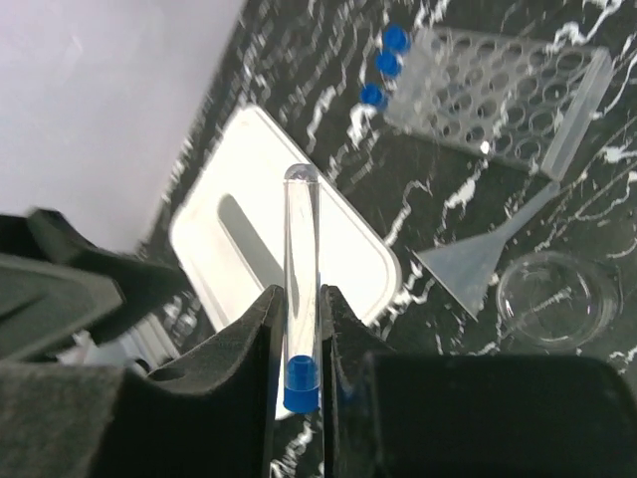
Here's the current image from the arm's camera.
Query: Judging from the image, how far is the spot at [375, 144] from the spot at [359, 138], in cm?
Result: approx. 2.0 cm
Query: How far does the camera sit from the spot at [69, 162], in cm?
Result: approx. 56.6 cm
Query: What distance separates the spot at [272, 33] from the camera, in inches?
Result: approx. 19.4 in
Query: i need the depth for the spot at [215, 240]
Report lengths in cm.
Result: approx. 49.9 cm
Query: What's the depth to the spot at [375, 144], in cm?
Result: approx. 38.5 cm
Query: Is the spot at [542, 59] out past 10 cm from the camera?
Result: yes
